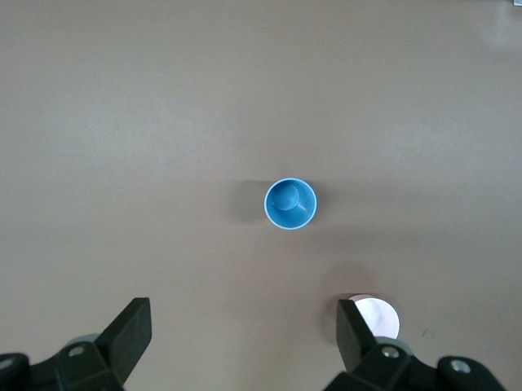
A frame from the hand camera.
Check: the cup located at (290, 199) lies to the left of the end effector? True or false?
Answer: False
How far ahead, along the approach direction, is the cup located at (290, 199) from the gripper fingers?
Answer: The cup located at (290, 199) is 0.442 m ahead.
